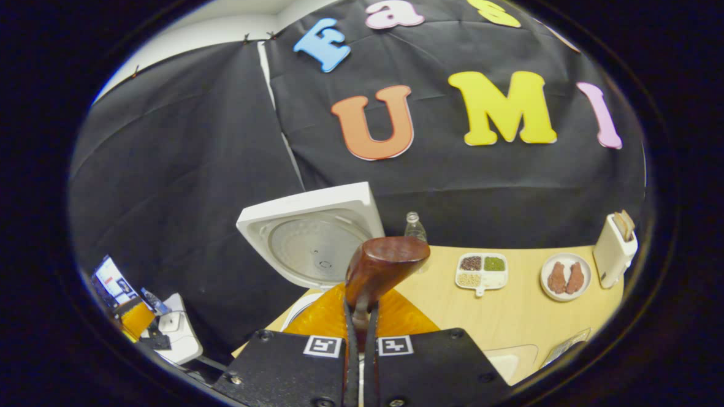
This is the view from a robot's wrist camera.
How far is it from the point at (479, 255) over to the point at (515, 239) in cm? Tell me briefly. -> About 23.4 cm apart.
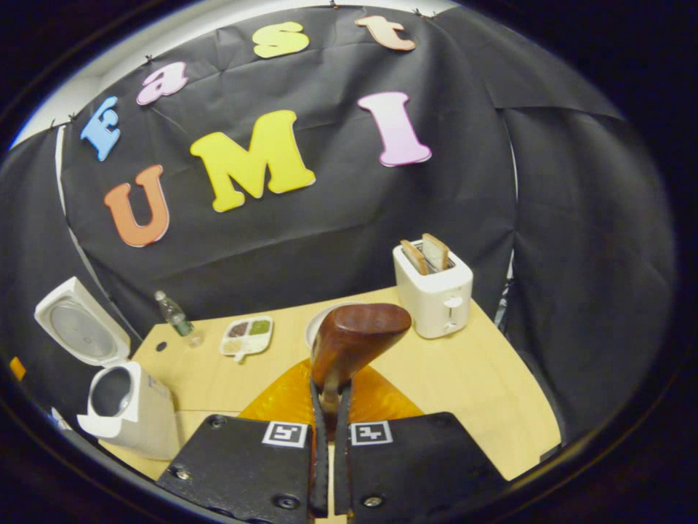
How far is it from the point at (262, 354) over to the point at (204, 397) in cm? Tell me briefly. -> About 21.7 cm apart.
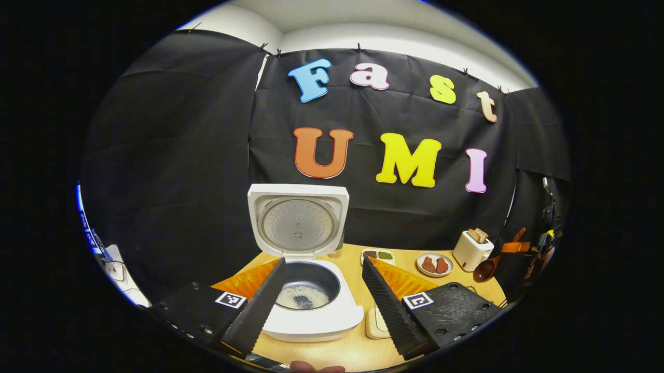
How far is it from the point at (286, 214) over to the point at (209, 197) in cm? Tell me briefly. -> About 56.0 cm apart.
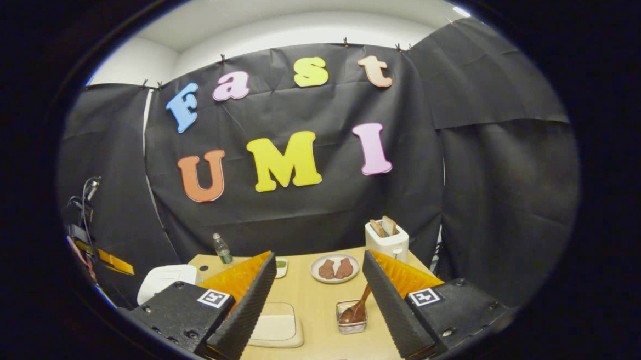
How far is it from the point at (189, 198) over to the point at (392, 180) in cm? Tell me briefly. -> About 123.8 cm apart.
